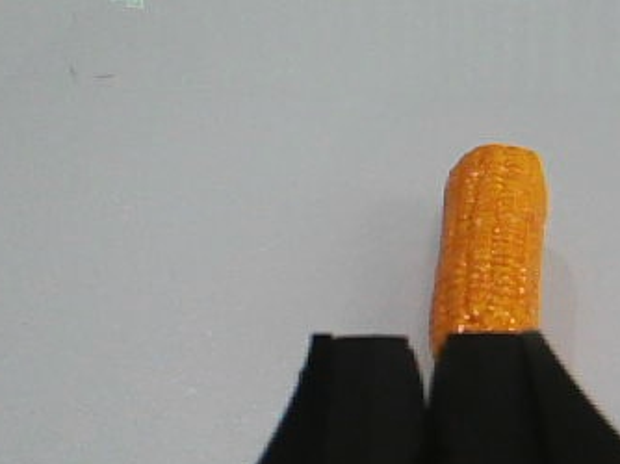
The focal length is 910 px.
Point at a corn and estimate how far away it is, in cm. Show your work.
Location: (492, 242)
Endpoints: (440, 248), (542, 255)
Span in pixels = √((542 − 440)² + (255 − 248)²) = 102 px
True span ≈ 3.9 cm
Depth = focal length × true span ÷ span in pixels = 910 × 3.9 ÷ 102 = 34.8 cm
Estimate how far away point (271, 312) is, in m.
0.372
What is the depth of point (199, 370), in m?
0.344
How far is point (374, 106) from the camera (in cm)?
52.1
